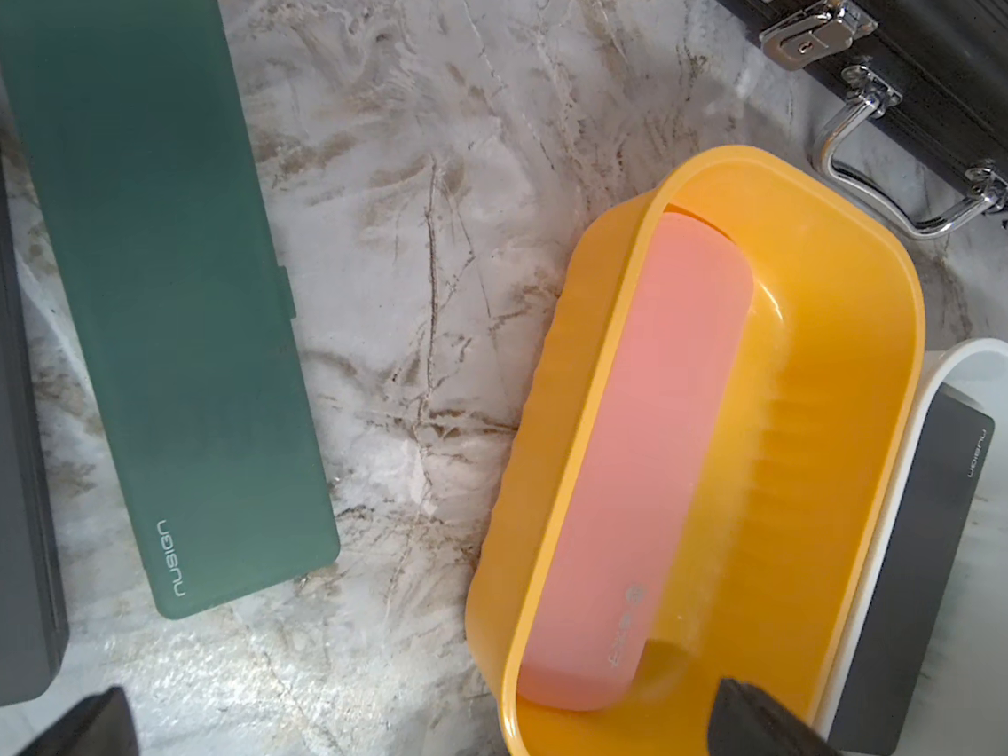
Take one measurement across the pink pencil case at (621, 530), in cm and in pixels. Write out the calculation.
Actual size ≈ 21.5 cm
Edges: (568, 709), (713, 228)
Size in pixels = √((713 − 568)² + (709 − 228)²) = 502 px
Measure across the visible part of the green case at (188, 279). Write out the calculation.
Actual size ≈ 6.7 cm
Edges: (71, 309), (275, 257)
Size in pixels = √((275 − 71)² + (309 − 257)²) = 211 px
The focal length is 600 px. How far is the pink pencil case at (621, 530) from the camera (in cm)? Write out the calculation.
Distance = focal length × actual size / size in pixels = 600 × 21.5 / 502 = 25.7 cm
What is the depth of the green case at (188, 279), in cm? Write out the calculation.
Distance = focal length × actual size / size in pixels = 600 × 6.7 / 211 = 19.1 cm
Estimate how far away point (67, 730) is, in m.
0.082
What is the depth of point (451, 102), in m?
0.252
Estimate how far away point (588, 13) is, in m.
0.269
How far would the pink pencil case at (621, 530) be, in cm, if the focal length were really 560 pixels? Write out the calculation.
Distance = focal length × actual size / size in pixels = 560 × 21.5 / 502 = 24.0 cm
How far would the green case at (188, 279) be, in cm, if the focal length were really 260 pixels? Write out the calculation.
Distance = focal length × actual size / size in pixels = 260 × 6.7 / 211 = 8.3 cm
